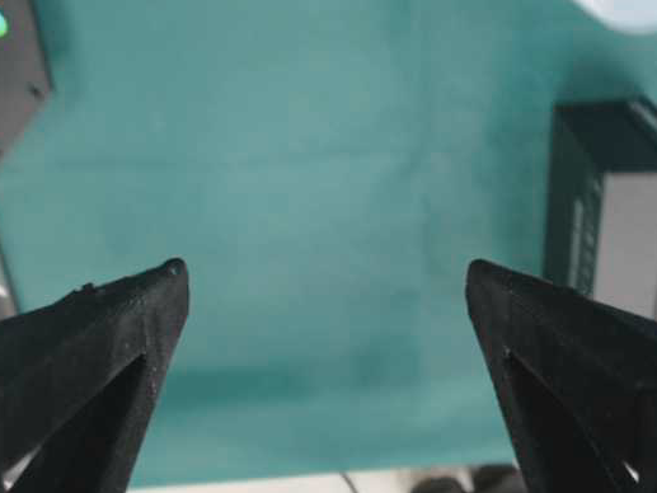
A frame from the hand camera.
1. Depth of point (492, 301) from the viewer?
about 15 cm
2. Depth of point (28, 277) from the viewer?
about 46 cm
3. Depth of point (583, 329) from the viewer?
about 12 cm
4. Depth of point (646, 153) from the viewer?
about 37 cm
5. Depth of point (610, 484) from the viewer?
about 13 cm
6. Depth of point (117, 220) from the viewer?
about 44 cm
